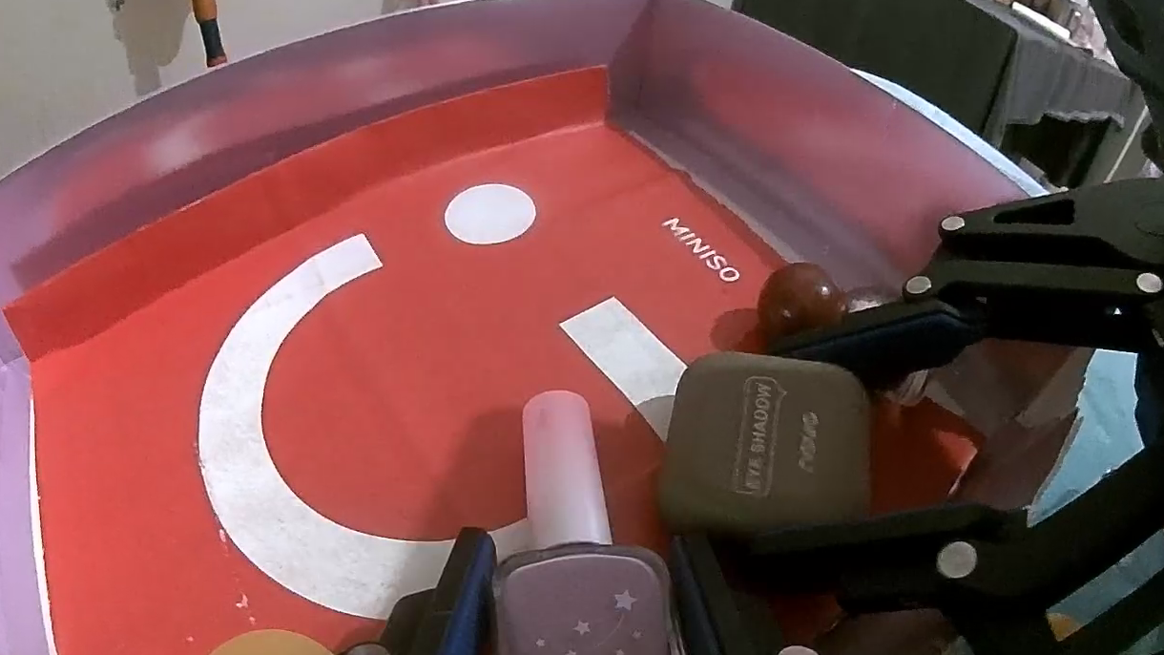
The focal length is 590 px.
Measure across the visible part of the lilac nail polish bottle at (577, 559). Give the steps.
True span ~ 2.9 cm
Edges: (500, 567), (654, 553)
Apparent span = sqrt((654 - 500)**2 + (567 - 553)**2) = 155 px
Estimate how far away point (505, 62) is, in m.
0.202
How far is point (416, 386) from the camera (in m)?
0.155
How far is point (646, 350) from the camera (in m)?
0.168
